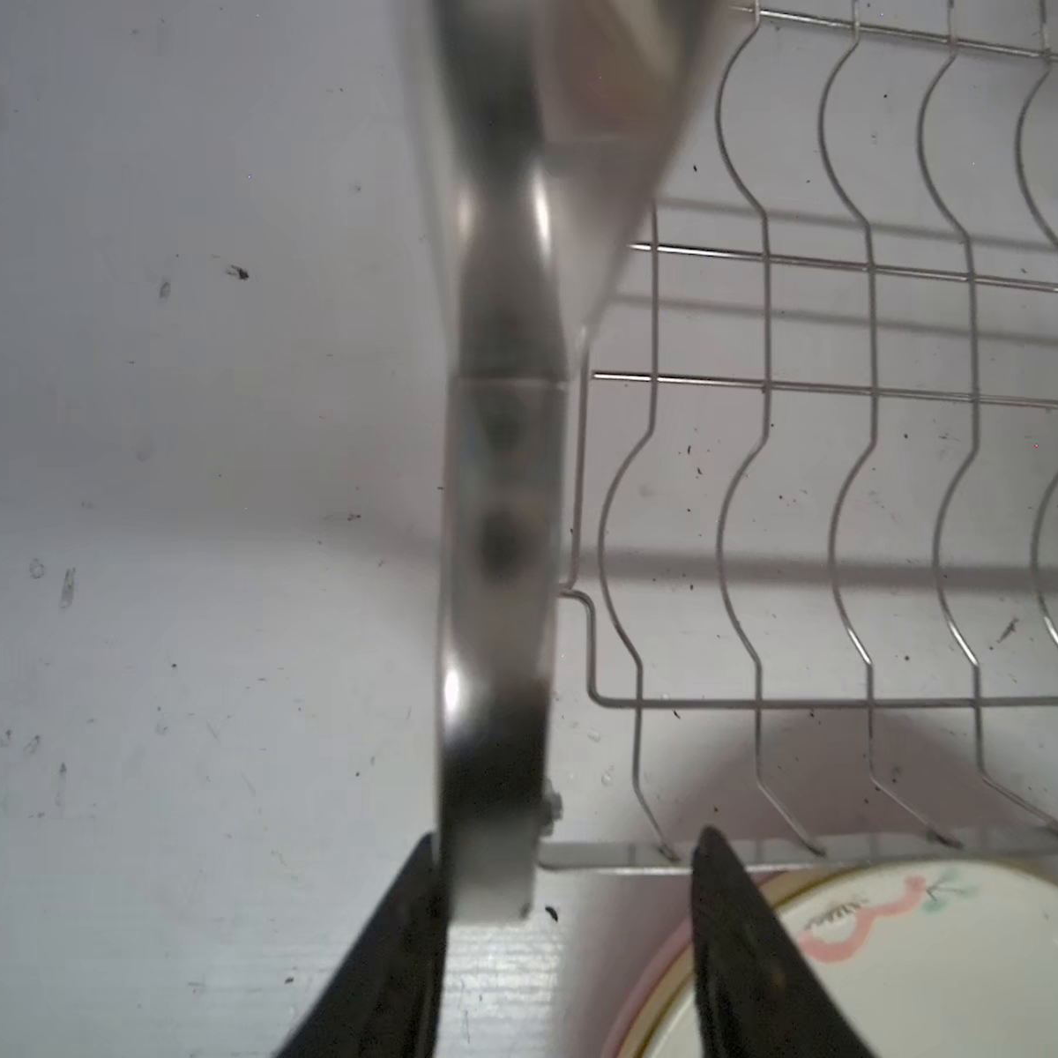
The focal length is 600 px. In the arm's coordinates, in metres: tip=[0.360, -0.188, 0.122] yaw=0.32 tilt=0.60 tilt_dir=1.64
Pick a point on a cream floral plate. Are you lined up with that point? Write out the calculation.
Cream floral plate: pixel (957, 957)
Going straight down, the gripper lands at: (510, 714)
Offset right in the image ≈ 0.132 m
Offset up in the image ≈ -0.065 m
Image right, in the arm's axes = (cos(yaw), sin(yaw)) = (cos(0.32), sin(0.32)) = (0.949, 0.315)
Image up, in the arm's axes = (-sin(yaw), cos(yaw)) = (-0.315, 0.949)
Move = offset right × image right + offset up × image up = 0.132 × (0.949, 0.315) + (-0.065) × (-0.315, 0.949) = (0.146, -0.020) m
New position = tip + move = (0.360, -0.188) + (0.146, -0.020) = (0.506, -0.208) m
Distance to move = √(0.146² + (-0.020)²) = 0.147 m
Lined up (within 0.02 m)? 0.147 ≥ 0.02, so no
